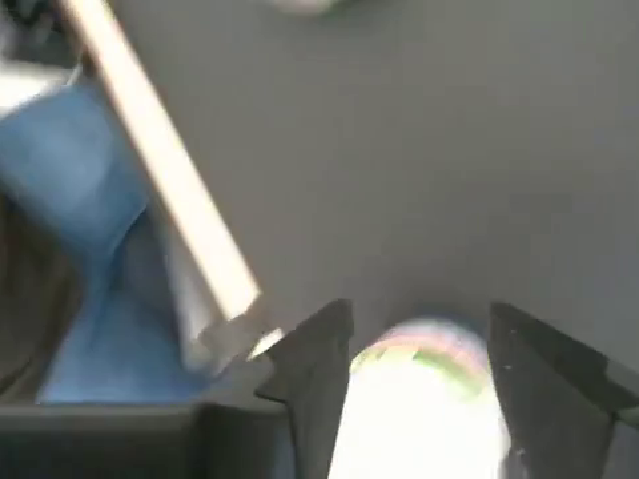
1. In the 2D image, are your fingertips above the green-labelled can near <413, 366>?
yes
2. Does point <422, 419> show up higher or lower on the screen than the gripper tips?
lower
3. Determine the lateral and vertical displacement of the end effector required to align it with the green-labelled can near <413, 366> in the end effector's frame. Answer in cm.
right by 0.2, then down by 5.7
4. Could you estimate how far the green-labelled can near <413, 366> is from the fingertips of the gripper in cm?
7.9
